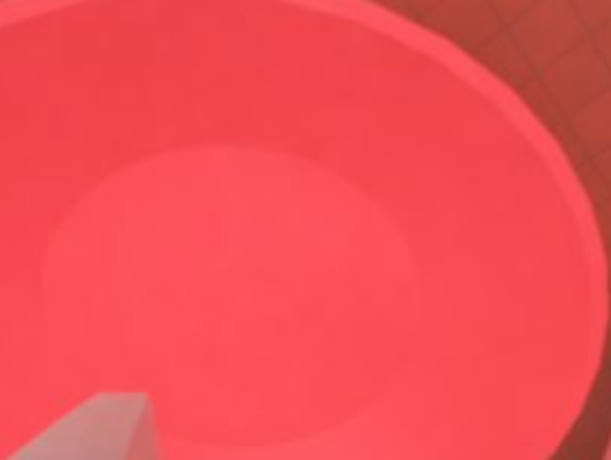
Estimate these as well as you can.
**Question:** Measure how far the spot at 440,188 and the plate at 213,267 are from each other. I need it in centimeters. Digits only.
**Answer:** 5.2

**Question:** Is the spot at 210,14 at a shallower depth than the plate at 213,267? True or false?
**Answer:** True

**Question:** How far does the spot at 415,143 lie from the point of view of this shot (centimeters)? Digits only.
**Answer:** 10.8

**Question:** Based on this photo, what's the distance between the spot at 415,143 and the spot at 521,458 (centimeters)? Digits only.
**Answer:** 8.1

